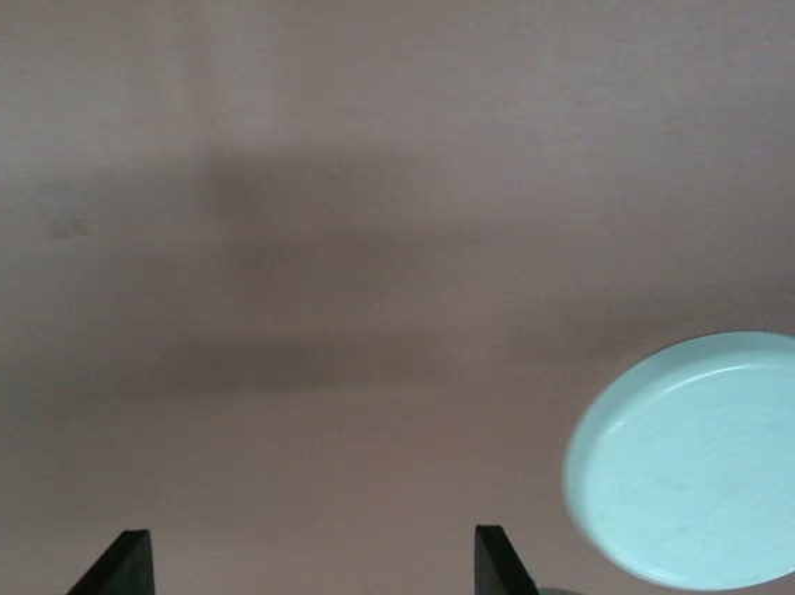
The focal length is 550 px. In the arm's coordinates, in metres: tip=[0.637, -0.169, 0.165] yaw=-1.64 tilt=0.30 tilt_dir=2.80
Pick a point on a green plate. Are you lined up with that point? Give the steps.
Green plate: at (690, 468)
Where the gripper would land: (354, 331)
Error right in the picture: about 0.200 m
Error up in the picture: about -0.079 m
Picture right, in the arm's axes = (cos(yaw), sin(yaw)) = (cos(-1.64), sin(-1.64)) = (-0.069, -0.998)
Picture up, in the arm's axes = (-sin(yaw), cos(yaw)) = (0.998, -0.069)
Move = error right * picture right + error up * picture up = 0.200 * (-0.069, -0.998) + (-0.079) * (0.998, -0.069) = (-0.093, -0.194) m
New position = tip + move = (0.637, -0.169) + (-0.093, -0.194) = (0.544, -0.363) m
Length of the move = sqrt((-0.093)^2 + (-0.194)^2) = 0.215 m
Lined up (within 0.02 m)? 0.215 >= 0.02, so no
